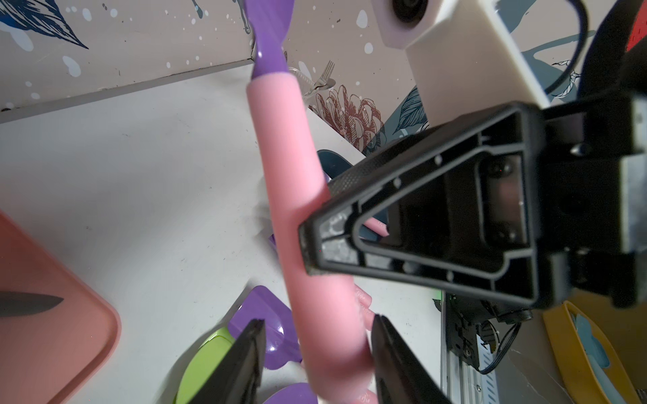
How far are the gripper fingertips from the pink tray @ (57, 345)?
0.272 m.

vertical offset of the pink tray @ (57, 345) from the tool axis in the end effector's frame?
Down 0.117 m.

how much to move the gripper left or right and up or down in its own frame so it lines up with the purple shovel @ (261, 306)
Left 0.073 m and down 0.155 m.

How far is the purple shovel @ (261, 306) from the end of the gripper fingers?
0.218 m.

